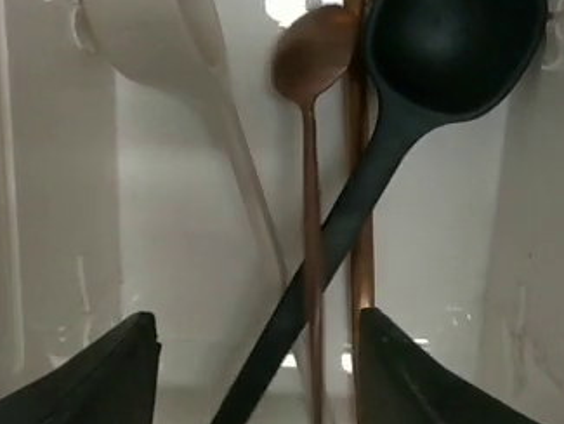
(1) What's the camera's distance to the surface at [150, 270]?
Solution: Roughly 9.0 in from the viewpoint.
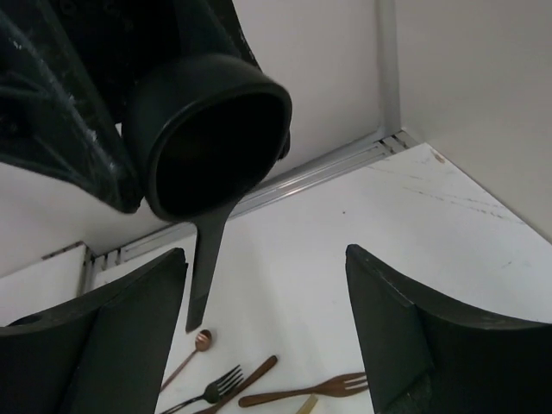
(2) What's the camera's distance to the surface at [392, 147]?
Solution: Roughly 27.8 in from the viewpoint.
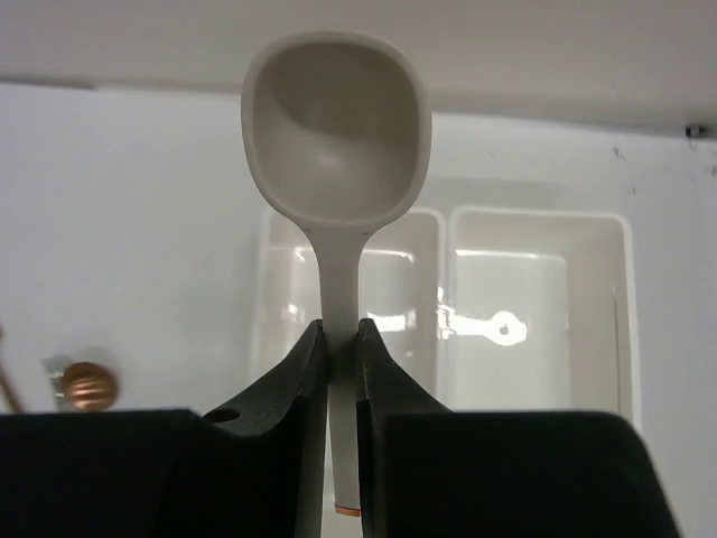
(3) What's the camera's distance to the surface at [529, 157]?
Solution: Roughly 17.7 in from the viewpoint.
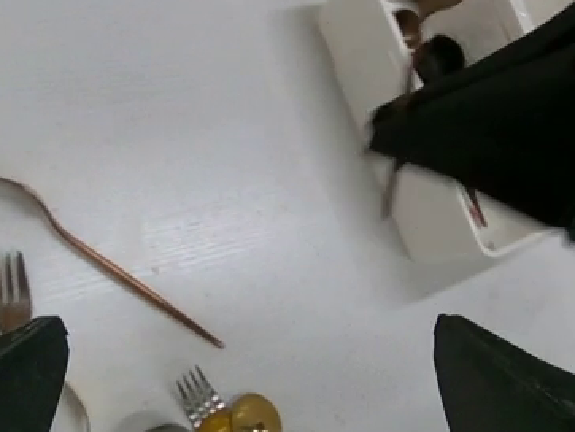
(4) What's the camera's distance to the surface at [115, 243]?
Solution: Roughly 17.2 in from the viewpoint.
